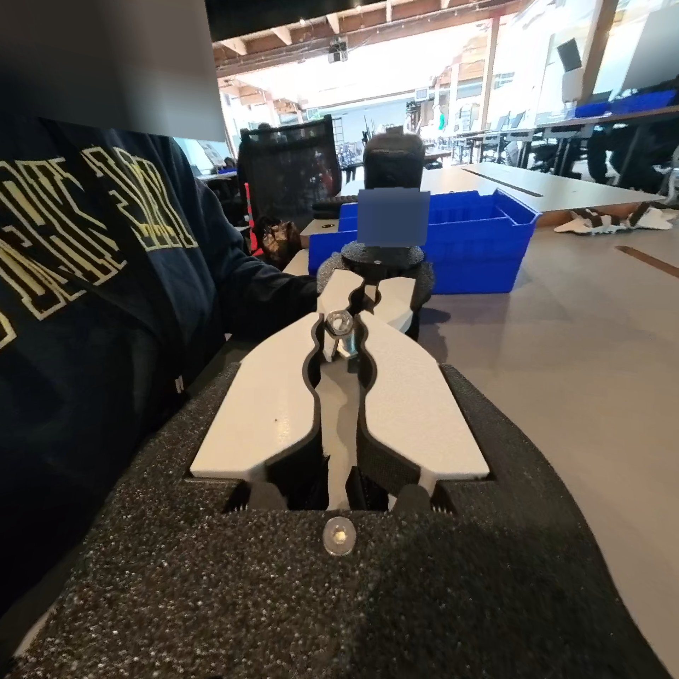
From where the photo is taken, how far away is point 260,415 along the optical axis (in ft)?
0.247

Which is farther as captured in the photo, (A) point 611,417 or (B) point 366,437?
(A) point 611,417

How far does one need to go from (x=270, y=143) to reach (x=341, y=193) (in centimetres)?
42.5

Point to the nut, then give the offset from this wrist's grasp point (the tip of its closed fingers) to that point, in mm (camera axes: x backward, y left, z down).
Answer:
(338, 325), offset (-5, 0, 3)

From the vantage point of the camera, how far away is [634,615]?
130 mm

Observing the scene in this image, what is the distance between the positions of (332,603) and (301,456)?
3.0cm

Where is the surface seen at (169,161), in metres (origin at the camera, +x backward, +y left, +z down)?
(-0.301, 0.180, -0.188)

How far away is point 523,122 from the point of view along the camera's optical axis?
4.676 metres

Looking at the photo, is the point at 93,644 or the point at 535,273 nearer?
the point at 93,644

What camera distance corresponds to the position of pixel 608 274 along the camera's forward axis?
0.395 meters

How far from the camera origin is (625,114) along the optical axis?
215.8 centimetres

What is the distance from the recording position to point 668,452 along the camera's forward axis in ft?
0.615

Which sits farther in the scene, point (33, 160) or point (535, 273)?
point (535, 273)

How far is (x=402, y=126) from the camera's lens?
4121mm

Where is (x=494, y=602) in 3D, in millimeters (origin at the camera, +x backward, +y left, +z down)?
(-41, -22, 38)

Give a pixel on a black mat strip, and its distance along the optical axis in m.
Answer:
(646, 257), 0.423 m

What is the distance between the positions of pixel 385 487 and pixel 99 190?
27.0cm

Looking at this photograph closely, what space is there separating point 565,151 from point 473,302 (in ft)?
13.722

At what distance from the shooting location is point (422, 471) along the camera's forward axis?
62 millimetres
